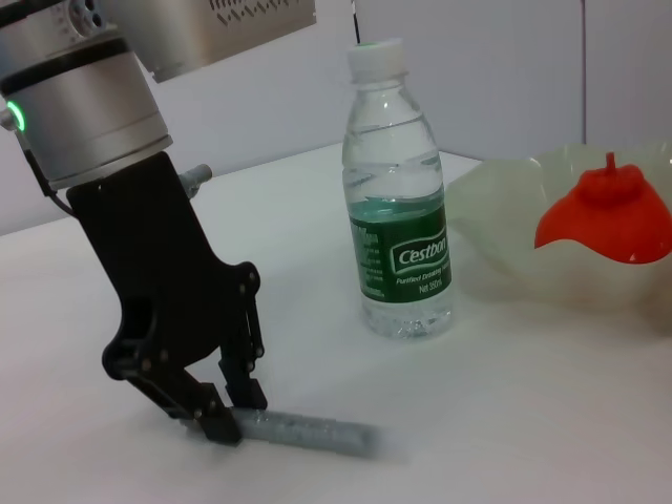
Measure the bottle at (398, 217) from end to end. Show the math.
Actual size ~ 18.1 cm
Edges: (371, 44), (418, 337)
Apparent size = sqrt((418 - 371)**2 + (337 - 44)**2) = 297 px
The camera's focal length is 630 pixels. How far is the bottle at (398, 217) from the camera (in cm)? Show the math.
Distance from the camera = focal length * actual size / apparent size = 630 * 18.1 / 297 = 38.4 cm
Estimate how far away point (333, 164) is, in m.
0.836
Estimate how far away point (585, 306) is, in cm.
41.0
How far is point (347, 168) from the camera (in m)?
0.381
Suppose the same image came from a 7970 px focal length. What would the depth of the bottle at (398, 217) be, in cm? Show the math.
Distance from the camera = focal length * actual size / apparent size = 7970 * 18.1 / 297 = 485.7 cm
